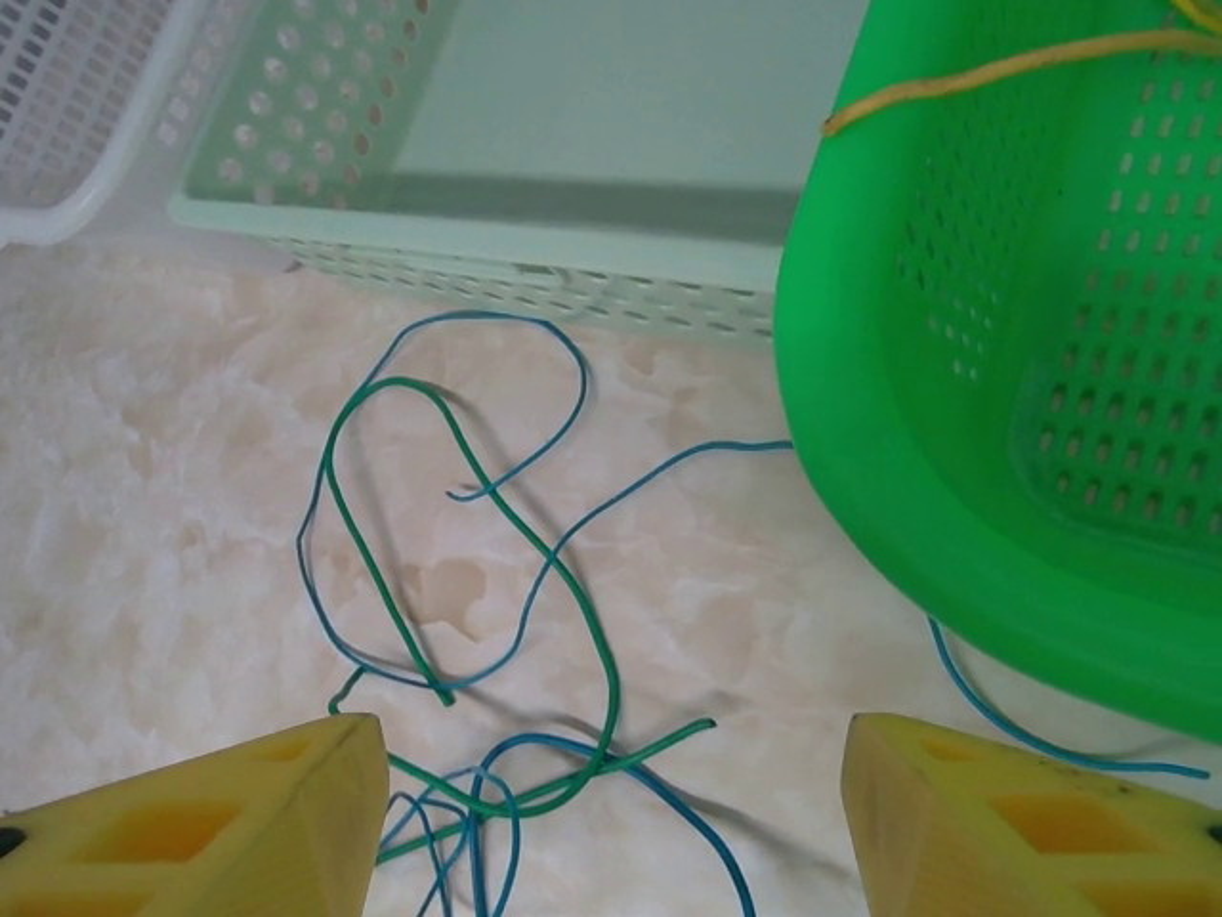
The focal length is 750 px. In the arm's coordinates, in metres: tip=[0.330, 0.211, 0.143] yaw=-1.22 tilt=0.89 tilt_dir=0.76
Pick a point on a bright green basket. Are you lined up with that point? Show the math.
Bright green basket: pixel (999, 297)
Going straight down, the gripper lands at: (824, 740)
Gap right in the image ≈ 0.060 m
Gap up in the image ≈ 0.110 m
Image right, in the arm's axes = (cos(yaw), sin(yaw)) = (cos(-1.22), sin(-1.22)) = (0.344, -0.939)
Image up, in the arm's axes = (-sin(yaw), cos(yaw)) = (0.939, 0.344)
Move = gap right × image right + gap up × image up = 0.060 × (0.344, -0.939) + 0.110 × (0.939, 0.344) = (0.124, -0.018) m
Target = tip + move = (0.330, 0.211) + (0.124, -0.018) = (0.454, 0.193) m
Distance to move = √(0.124² + (-0.018)²) = 0.125 m
Lined up (within 0.02 m)? 0.125 ≥ 0.02, so no
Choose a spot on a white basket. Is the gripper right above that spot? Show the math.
White basket: pixel (596, 161)
Going straight down, the gripper lands at: (824, 740)
Gap right in the image ≈ -0.064 m
Gap up in the image ≈ 0.214 m
Image right, in the arm's axes = (cos(yaw), sin(yaw)) = (cos(-1.22), sin(-1.22)) = (0.344, -0.939)
Image up, in the arm's axes = (-sin(yaw), cos(yaw)) = (0.939, 0.344)
Move = gap right × image right + gap up × image up = -0.064 × (0.344, -0.939) + 0.214 × (0.939, 0.344) = (0.179, 0.134) m
Target = tip + move = (0.330, 0.211) + (0.179, 0.134) = (0.509, 0.345) m
Distance to move = √(0.179² + 0.134²) = 0.224 m
Lined up (within 0.02 m)? 0.224 ≥ 0.02, so no
